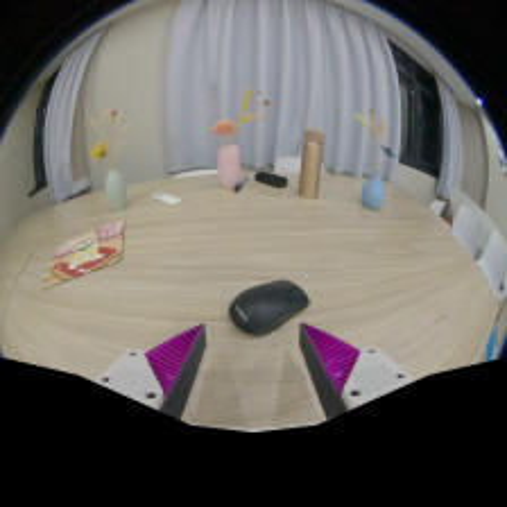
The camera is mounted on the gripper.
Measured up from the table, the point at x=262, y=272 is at 0.0cm.
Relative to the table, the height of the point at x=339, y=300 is 0.0cm.
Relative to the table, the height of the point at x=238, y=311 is 2.6cm.
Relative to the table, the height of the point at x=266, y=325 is 1.8cm.
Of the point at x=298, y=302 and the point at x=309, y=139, the point at x=298, y=302 is lower.
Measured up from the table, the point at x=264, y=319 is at 2.3cm.
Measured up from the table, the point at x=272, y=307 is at 2.6cm.
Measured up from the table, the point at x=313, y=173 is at 8.4cm.
